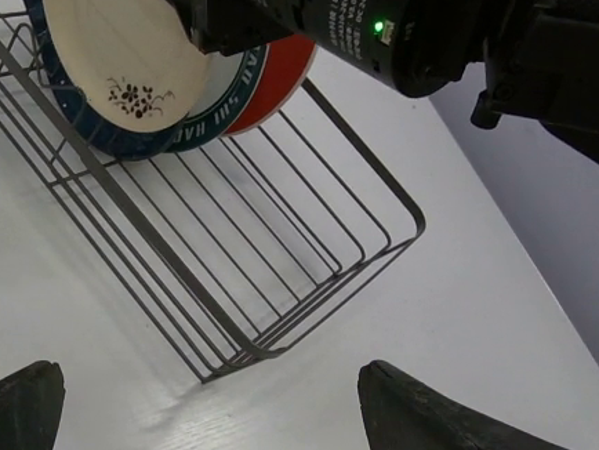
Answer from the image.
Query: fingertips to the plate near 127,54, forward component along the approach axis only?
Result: 28.6 centimeters.
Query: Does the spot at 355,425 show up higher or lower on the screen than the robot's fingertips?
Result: Lower.
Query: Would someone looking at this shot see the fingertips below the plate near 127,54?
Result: Yes.
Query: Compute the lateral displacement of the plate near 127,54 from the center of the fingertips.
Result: Left 6.5 centimeters.
